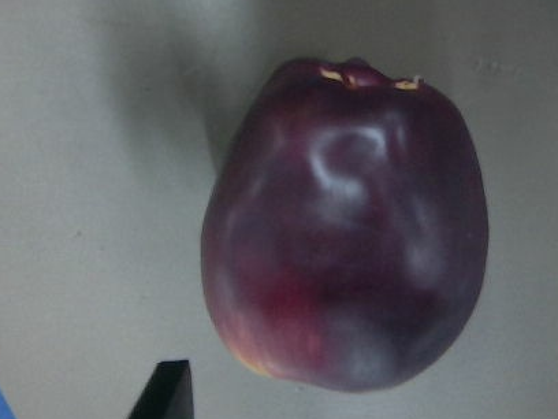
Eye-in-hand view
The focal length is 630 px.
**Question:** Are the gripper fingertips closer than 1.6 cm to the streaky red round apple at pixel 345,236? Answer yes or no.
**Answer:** No.

